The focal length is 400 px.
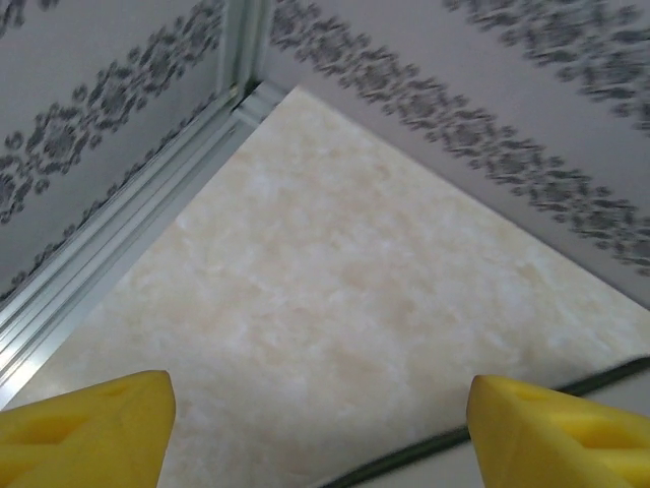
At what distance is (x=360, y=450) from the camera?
33.9cm

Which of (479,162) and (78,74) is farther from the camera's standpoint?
(479,162)

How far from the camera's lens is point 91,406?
0.072 metres

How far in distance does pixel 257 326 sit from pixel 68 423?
0.955 feet

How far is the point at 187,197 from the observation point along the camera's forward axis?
41.6cm

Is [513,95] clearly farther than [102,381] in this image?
Yes

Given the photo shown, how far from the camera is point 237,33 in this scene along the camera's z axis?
44.2 centimetres

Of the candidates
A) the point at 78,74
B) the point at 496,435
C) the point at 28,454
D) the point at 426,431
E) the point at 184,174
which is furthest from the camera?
the point at 184,174

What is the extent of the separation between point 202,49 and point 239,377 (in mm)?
333

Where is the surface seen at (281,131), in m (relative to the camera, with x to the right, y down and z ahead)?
(-0.042, -0.133, 0.461)

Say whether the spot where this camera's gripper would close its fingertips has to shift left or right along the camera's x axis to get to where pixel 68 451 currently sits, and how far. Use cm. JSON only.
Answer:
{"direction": "left", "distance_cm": 3.8}

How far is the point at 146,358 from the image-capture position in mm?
324

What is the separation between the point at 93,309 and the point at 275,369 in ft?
0.526

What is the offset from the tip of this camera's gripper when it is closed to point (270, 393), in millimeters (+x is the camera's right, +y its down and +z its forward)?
(-41, 90, 245)

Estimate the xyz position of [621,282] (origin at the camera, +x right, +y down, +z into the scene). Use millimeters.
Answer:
(379, 43, 494)

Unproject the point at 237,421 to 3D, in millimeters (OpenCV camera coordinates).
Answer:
(-66, 141, 323)

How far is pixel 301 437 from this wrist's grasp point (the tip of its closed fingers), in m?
0.267

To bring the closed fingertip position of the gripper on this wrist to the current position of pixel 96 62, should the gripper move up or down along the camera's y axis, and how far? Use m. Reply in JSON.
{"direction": "up", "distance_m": 0.171}

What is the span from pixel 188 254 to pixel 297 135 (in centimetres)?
19.1

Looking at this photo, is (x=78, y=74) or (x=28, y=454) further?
(x=78, y=74)

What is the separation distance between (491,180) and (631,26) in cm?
19.1

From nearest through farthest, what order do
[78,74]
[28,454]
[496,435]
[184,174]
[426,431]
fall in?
[28,454] → [496,435] → [78,74] → [426,431] → [184,174]

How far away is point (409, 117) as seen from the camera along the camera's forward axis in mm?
458

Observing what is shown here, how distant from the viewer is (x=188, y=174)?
43.1cm

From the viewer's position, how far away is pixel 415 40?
38.8 centimetres

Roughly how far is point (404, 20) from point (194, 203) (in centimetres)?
26.9

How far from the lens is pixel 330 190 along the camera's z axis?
445 mm
